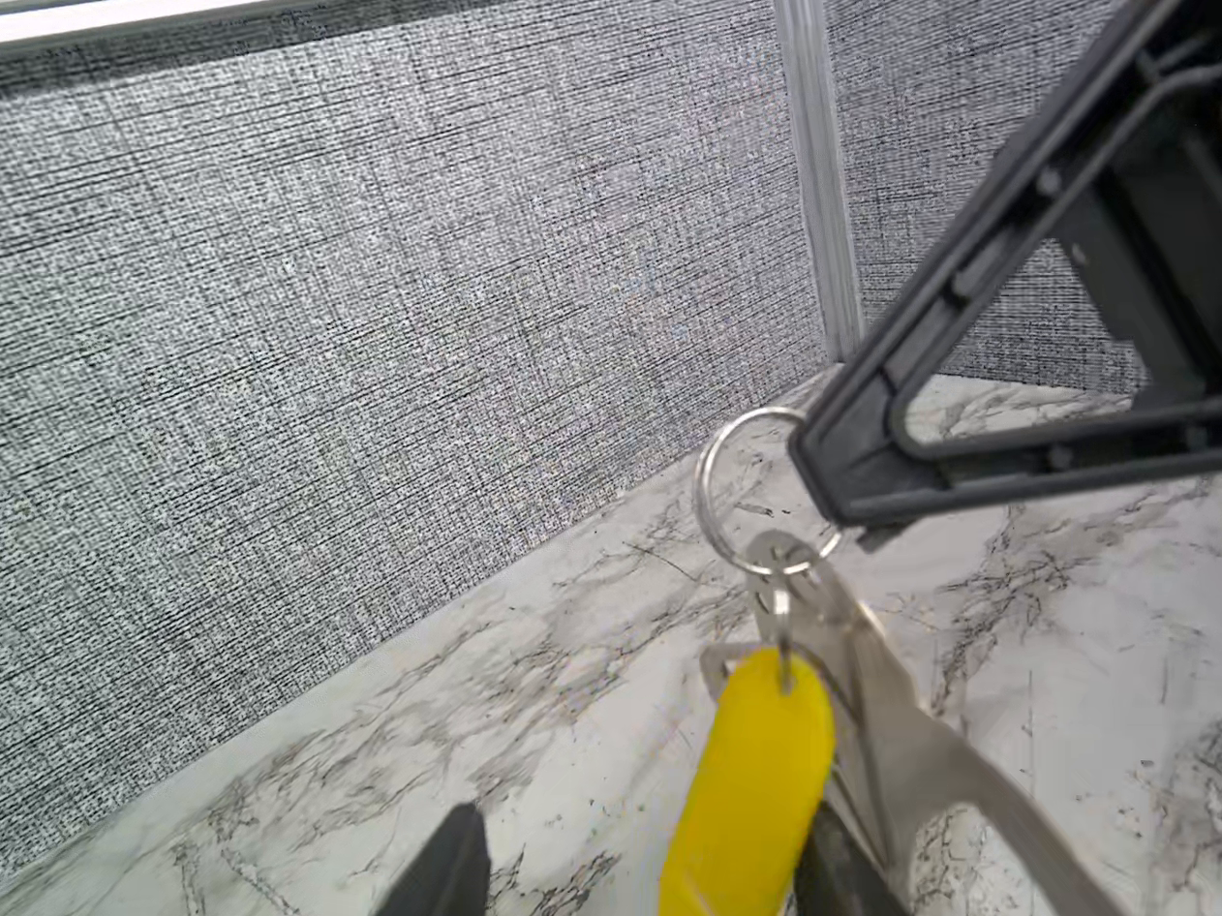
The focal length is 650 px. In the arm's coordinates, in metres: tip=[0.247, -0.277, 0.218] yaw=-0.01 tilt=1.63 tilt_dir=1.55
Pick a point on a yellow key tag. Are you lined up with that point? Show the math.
Yellow key tag: at (751, 844)
Where the gripper would land if it went straight down: below the picture
Error right in the picture ≈ 0.018 m
Error up in the picture ≈ -0.007 m (measured in the arm's xy plane; from this camera angle, the point appears above the landing spot)
Picture right, in the arm's axes = (cos(yaw), sin(yaw)) = (cos(-0.01), sin(-0.01)) = (1.000, -0.010)
Picture up, in the arm's axes = (-sin(yaw), cos(yaw)) = (0.010, 1.000)
Move = error right × picture right + error up × picture up = 0.018 × (1.000, -0.010) + (-0.007) × (0.010, 1.000) = (0.018, -0.007) m
Goal = tip + move = (0.247, -0.277) + (0.018, -0.007) = (0.265, -0.284) m
Length of the move = √(0.018² + (-0.007)²) = 0.019 m
Lined up (within 0.02 m)? 0.019 < 0.02, so yes
